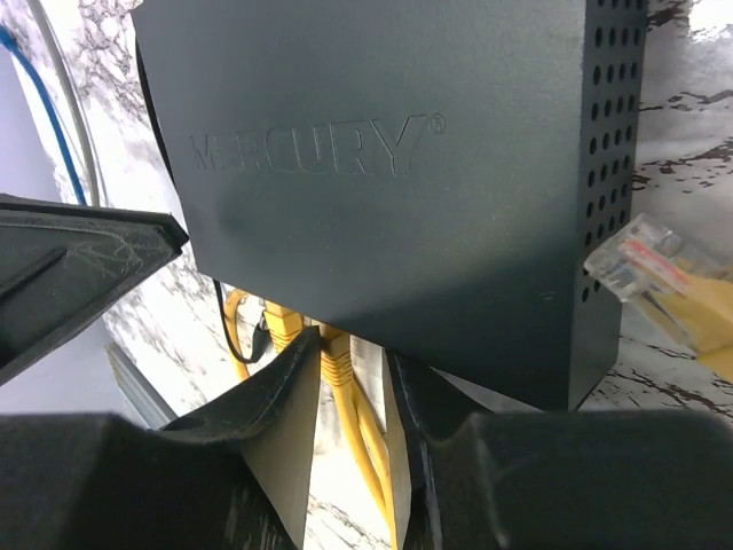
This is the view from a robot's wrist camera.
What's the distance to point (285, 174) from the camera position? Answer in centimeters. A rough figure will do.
about 12 centimeters
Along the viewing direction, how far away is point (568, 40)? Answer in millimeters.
about 61 millimeters
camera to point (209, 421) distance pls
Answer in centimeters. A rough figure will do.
about 7 centimeters
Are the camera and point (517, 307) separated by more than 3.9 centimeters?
yep
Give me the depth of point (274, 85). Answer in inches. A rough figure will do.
about 4 inches
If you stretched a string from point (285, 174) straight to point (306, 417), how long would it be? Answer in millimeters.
about 64 millimeters
